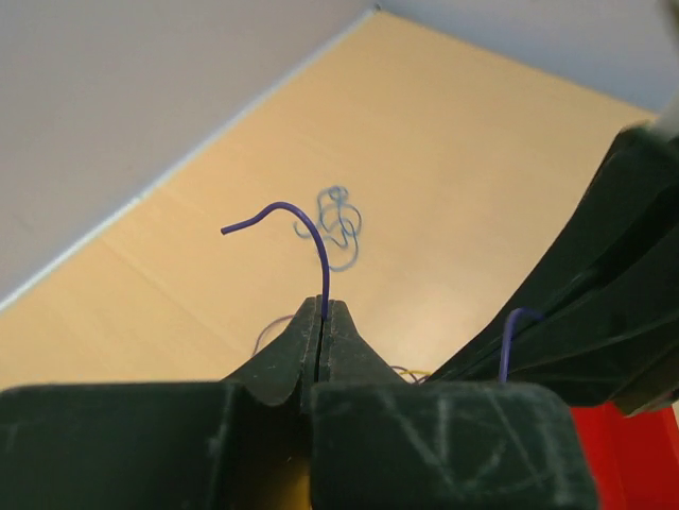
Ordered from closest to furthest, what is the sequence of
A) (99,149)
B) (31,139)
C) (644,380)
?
(644,380)
(31,139)
(99,149)

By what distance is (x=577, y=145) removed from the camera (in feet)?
1.808

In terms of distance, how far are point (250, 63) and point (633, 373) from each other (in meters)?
0.575

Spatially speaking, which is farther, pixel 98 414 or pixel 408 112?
pixel 408 112

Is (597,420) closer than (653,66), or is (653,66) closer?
(597,420)

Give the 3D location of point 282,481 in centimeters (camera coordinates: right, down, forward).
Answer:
(-0.9, 3.3, 6.2)

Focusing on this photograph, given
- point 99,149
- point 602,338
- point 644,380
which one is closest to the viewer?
point 602,338

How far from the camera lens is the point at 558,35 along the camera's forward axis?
0.607 m

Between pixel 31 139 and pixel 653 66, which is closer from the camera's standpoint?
pixel 31 139

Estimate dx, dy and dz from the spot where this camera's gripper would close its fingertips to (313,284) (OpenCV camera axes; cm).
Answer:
(-2.6, 0.9, 30.9)

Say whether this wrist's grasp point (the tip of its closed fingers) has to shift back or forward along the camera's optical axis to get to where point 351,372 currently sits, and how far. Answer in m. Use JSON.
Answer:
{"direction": "back", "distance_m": 0.069}

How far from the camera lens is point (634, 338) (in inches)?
5.84

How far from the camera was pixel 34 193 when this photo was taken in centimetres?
42.8

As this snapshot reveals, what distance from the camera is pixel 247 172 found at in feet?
1.788

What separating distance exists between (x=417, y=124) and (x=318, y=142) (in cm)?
14.1

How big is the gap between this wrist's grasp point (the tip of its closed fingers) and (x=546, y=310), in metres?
0.080

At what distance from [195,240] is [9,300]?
0.696 ft

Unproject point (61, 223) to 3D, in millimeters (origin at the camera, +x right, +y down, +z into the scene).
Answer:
(-321, -43, 469)

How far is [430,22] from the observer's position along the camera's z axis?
716 millimetres

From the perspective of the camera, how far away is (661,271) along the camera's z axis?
123 mm

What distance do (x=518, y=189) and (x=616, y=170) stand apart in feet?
1.340

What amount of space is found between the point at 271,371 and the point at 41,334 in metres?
0.472

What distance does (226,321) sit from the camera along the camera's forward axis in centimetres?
43.9

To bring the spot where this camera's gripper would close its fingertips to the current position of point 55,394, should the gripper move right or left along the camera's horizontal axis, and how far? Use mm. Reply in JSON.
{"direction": "left", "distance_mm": 18}

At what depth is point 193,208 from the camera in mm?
518

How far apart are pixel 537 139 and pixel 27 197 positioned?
24.11 inches

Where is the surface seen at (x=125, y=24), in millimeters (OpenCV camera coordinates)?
(-219, -238, 414)
